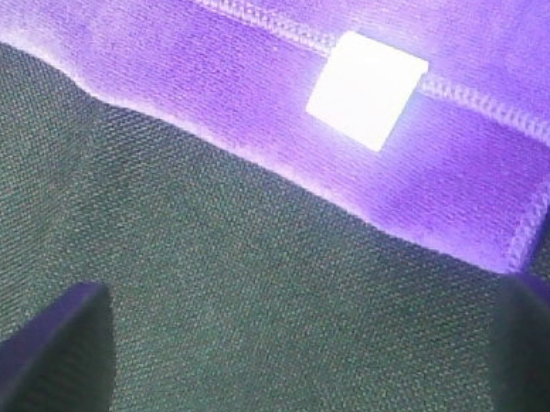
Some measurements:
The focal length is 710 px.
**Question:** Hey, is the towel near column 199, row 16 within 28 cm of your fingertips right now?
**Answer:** yes

